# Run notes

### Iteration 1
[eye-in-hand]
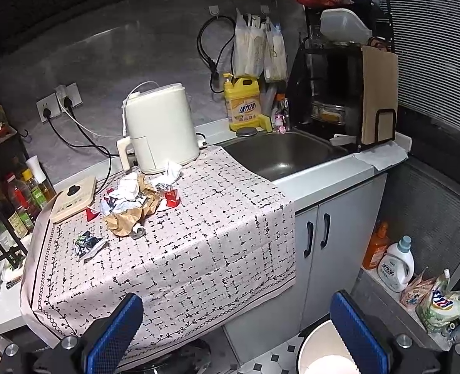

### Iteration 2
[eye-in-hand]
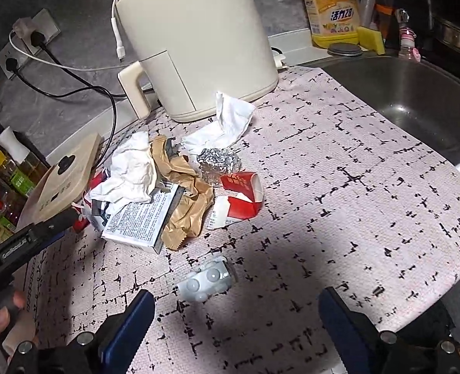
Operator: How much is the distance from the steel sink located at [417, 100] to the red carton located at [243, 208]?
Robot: 54.0 centimeters.
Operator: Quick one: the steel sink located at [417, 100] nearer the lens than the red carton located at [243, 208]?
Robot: No.
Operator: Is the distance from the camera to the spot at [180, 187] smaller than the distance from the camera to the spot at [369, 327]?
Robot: No.
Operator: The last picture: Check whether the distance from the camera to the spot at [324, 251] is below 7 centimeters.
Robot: No.
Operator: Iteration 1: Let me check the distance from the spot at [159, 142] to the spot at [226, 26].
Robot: 57.0 centimeters.
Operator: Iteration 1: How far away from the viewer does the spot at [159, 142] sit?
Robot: 67.4 centimeters.
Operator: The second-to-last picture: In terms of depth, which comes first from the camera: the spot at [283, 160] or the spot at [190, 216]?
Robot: The spot at [190, 216].
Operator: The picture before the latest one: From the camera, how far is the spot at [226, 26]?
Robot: 80.3 centimeters.
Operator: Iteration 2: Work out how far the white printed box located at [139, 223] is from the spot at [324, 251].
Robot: 17.7 centimeters.
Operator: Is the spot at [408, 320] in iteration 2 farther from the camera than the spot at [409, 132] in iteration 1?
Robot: No.
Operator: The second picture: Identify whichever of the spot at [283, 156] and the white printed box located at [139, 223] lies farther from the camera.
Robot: The spot at [283, 156].
